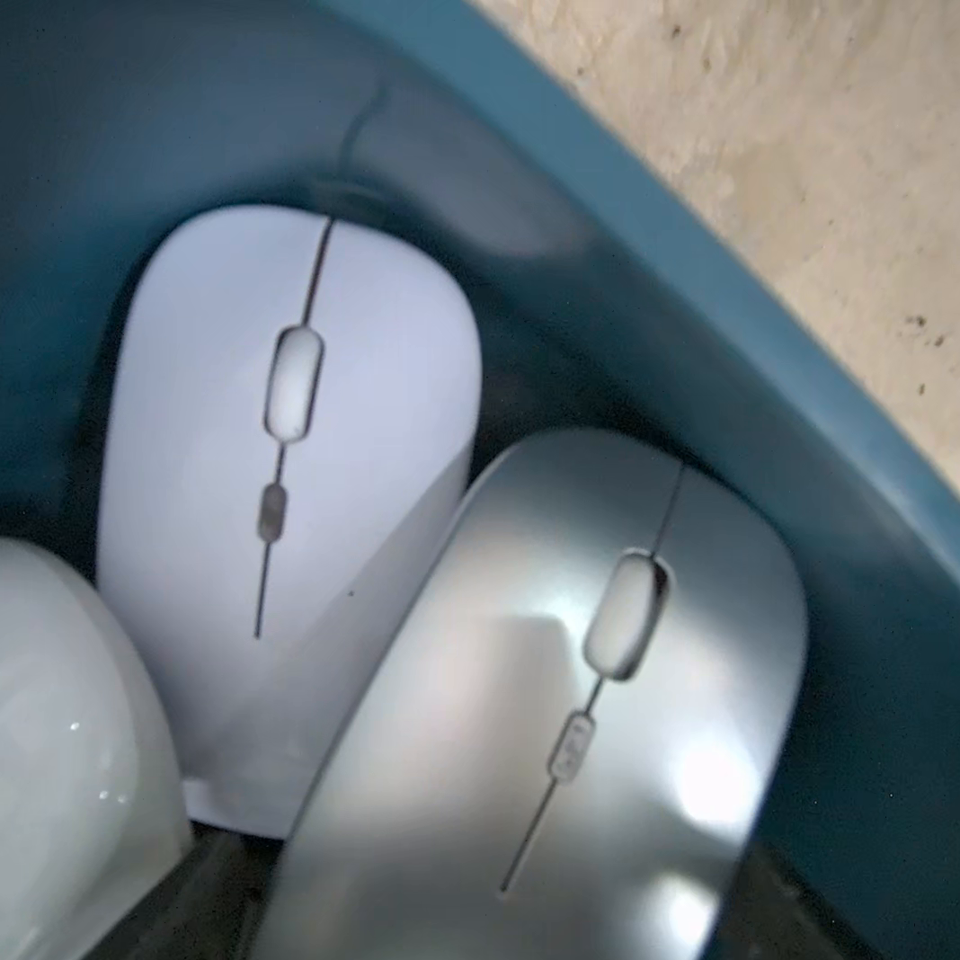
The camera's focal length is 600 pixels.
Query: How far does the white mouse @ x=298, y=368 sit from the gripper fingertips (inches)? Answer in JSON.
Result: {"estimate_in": 3.1}
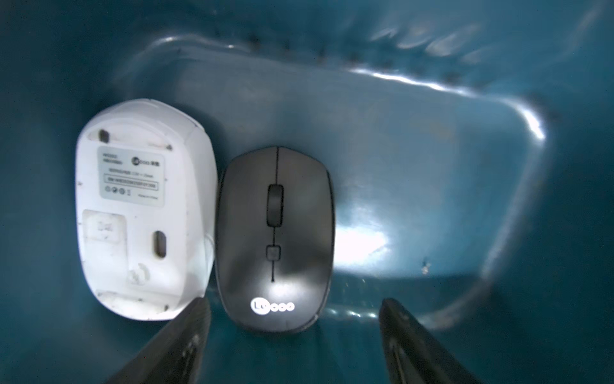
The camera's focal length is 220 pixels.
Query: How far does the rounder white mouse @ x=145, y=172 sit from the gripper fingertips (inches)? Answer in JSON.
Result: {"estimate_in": 3.2}
